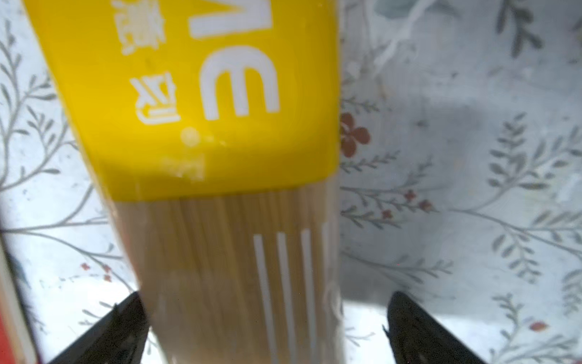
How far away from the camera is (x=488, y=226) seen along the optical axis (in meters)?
0.095

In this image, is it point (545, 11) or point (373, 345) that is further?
point (373, 345)

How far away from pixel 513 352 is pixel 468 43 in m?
0.122

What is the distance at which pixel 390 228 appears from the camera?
3.73 inches

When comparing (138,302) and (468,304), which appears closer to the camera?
(138,302)

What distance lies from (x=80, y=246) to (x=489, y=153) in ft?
0.525

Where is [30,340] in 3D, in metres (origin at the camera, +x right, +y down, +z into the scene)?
(-0.131, 0.075, 0.113)

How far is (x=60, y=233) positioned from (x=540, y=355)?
0.210 metres

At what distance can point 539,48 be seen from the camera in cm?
7.5

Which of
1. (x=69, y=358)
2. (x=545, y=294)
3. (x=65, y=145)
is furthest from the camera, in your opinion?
(x=545, y=294)

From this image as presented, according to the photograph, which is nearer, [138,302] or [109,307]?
[138,302]

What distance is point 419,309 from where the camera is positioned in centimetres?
8.5

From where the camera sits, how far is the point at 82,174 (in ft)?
0.281

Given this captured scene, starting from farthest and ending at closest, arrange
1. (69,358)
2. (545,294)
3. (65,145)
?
(545,294), (65,145), (69,358)

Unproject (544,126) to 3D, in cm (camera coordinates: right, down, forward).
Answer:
(7.9, -1.7, 8.3)

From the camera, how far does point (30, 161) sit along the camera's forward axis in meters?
0.083

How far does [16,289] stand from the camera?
0.105 meters

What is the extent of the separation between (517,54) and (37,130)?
0.161m

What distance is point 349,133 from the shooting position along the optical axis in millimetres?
82

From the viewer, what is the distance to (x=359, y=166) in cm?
8.6

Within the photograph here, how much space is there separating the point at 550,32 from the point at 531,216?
5.6cm

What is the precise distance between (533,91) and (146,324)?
0.489 ft

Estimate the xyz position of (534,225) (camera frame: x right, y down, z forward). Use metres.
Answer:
(0.086, 0.014, 0.095)
